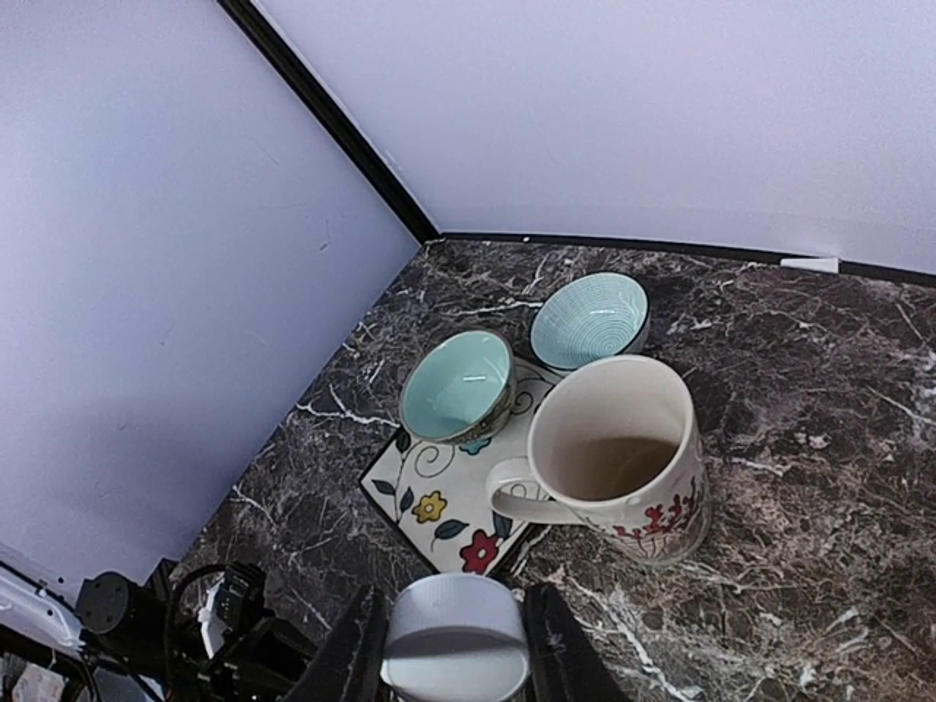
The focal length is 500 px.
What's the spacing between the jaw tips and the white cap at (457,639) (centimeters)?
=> 1.7 centimeters.
